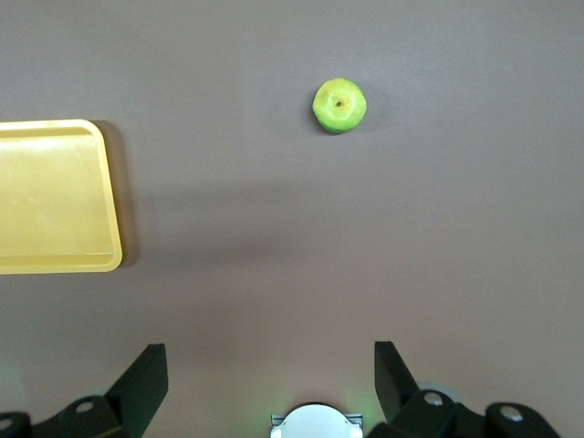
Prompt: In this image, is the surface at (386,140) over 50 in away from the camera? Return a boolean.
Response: false

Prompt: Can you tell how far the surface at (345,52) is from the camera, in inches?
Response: about 21.7 in

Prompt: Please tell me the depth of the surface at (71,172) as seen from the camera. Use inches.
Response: about 24.1 in

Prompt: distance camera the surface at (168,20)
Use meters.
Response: about 0.550 m

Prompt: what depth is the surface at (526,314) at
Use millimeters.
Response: about 644 mm

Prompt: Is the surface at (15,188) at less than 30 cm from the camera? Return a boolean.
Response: false

